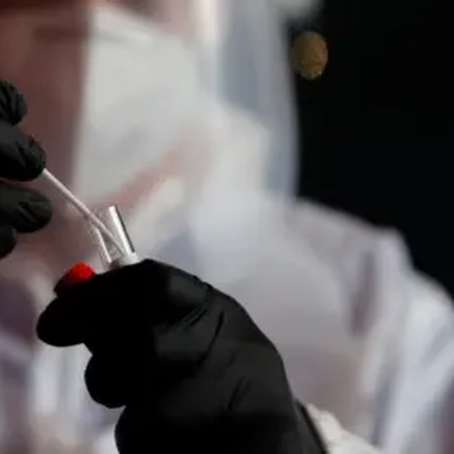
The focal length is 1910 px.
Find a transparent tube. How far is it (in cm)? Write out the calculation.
Pixel: (120, 234)
Edge pixels: (103, 209), (121, 266)
Size in pixels = √((121 - 103)² + (266 - 209)²) = 60 px
Physical size ≈ 2.5 cm
Distance from the camera = focal length · physical size / size in pixels = 1910 · 2.5 / 60 = 79.6 cm
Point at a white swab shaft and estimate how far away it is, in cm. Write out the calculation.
Pixel: (83, 209)
Edge pixels: (44, 170), (125, 251)
Size in pixels = √((125 - 44)² + (251 - 170)²) = 115 px
Physical size ≈ 4.9 cm
Distance from the camera = focal length · physical size / size in pixels = 1910 · 4.9 / 115 = 81.4 cm
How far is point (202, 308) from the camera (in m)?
0.81
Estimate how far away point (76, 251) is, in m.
0.89
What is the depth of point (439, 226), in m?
0.95
